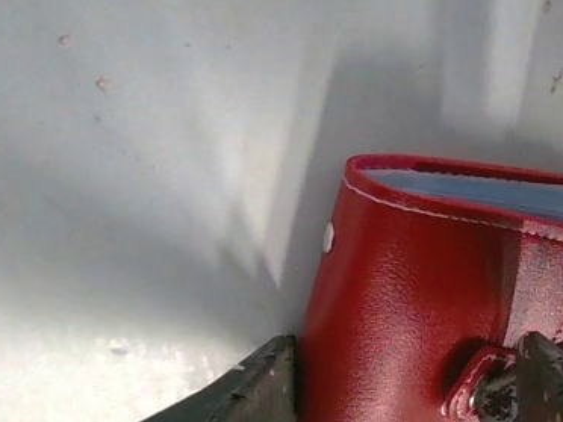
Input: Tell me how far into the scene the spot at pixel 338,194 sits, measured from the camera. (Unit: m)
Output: about 0.135 metres
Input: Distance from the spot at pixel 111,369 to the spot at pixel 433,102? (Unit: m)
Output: about 0.086 metres
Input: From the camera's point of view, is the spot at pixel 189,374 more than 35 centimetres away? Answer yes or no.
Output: no
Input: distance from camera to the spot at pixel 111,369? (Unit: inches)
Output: about 5.5 inches
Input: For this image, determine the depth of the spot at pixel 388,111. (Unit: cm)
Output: about 13.2 centimetres
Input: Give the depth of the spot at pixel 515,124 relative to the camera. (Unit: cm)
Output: about 14.3 centimetres
